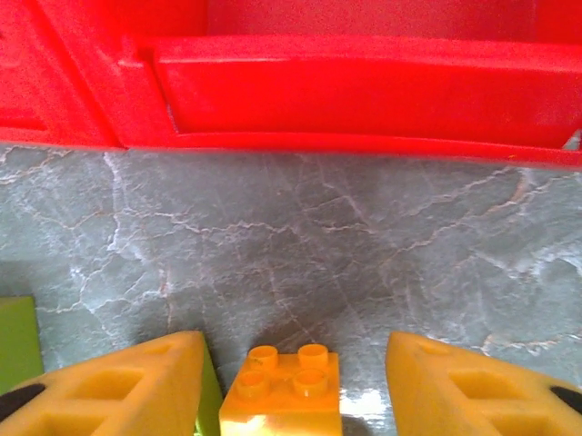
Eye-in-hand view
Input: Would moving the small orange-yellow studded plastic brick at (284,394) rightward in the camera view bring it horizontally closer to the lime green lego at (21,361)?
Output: no
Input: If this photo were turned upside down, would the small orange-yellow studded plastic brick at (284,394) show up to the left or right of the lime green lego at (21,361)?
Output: left
